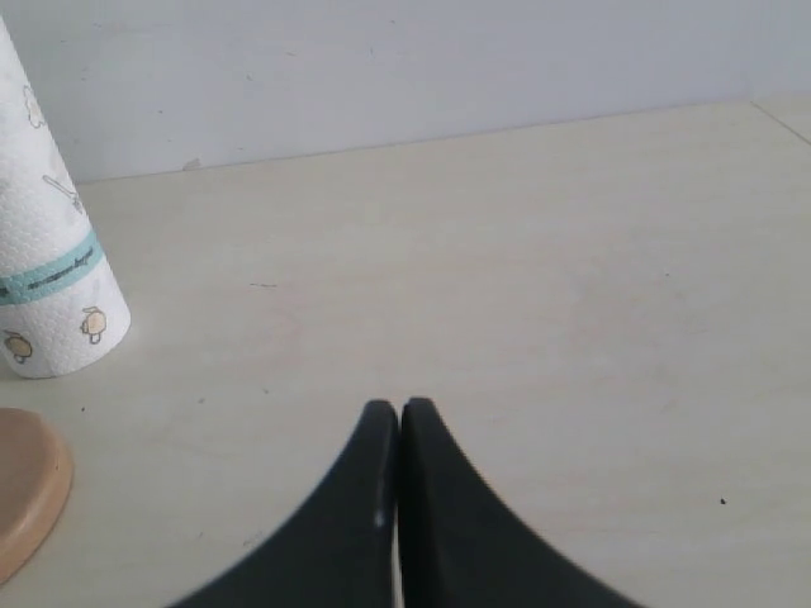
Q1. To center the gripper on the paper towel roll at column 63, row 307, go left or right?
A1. left

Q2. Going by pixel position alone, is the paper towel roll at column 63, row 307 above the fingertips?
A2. yes

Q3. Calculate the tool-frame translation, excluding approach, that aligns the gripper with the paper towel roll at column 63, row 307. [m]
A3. 0.211 left and 0.084 down

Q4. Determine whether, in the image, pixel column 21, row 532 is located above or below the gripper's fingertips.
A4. below

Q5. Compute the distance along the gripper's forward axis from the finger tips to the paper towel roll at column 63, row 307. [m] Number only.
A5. 0.269

